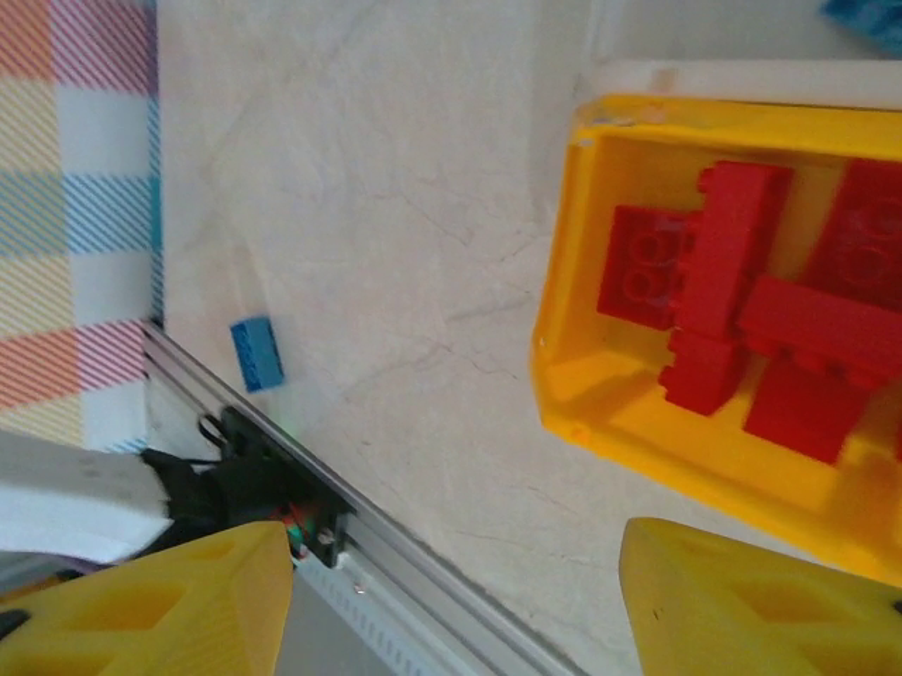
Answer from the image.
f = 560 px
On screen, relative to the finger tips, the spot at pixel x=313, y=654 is lower.
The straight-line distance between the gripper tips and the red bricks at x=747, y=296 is 0.17 m.
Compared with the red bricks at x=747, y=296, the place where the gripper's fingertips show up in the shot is lower.
